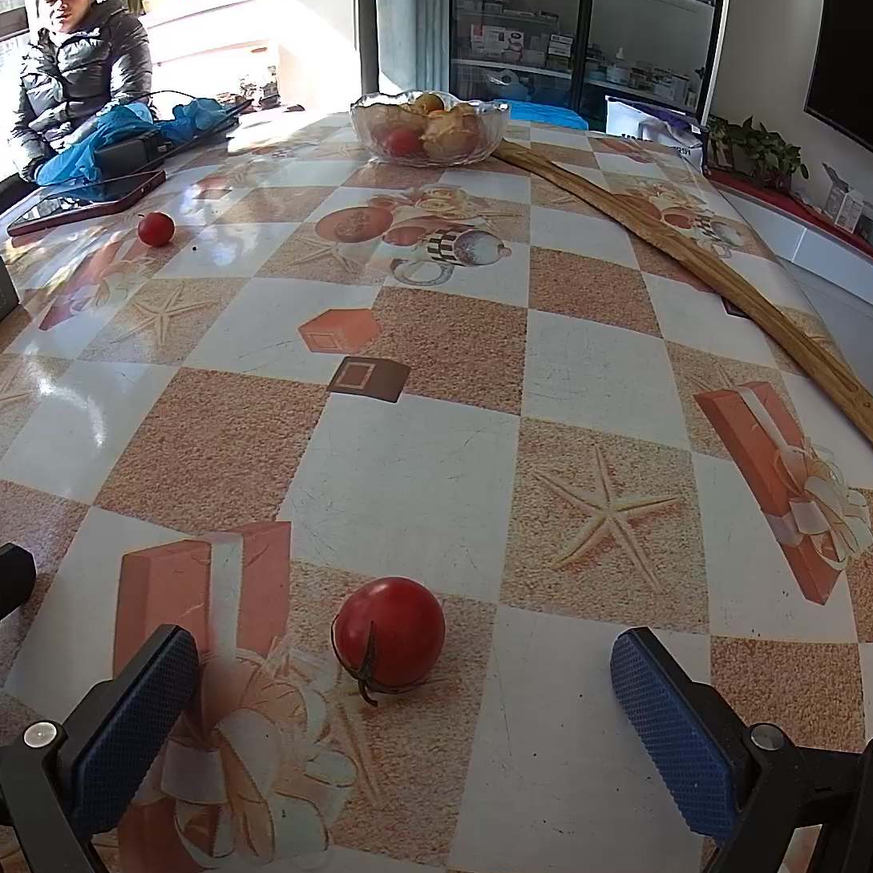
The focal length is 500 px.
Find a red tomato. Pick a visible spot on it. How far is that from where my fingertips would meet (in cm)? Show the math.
Where the fingertips would meet: pixel (406, 624), depth ≈ 12.9 cm
Red tomato: pixel (390, 628), depth ≈ 9.6 cm
Ahead = object depth − fingertip depth = 9.6 − 12.9 = -3.3 cm
Right of the fingertips ≈ -0.4 cm
Down from the fingertips ≈ -0.8 cm
Straight-line distance = √(ahead² + right² + down²) = √((-3.3)² + (-0.4)² + (-0.8)²) = 3.4 cm
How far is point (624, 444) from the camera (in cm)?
15.0
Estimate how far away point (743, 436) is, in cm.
15.3
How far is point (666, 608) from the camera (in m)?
0.117
